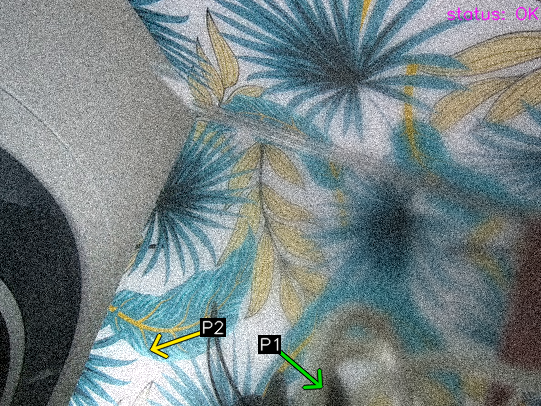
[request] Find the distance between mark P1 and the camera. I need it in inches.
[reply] About 3.3 in
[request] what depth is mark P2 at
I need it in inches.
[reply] About 33.7 in
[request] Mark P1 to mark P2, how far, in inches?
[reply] About 35.3 in
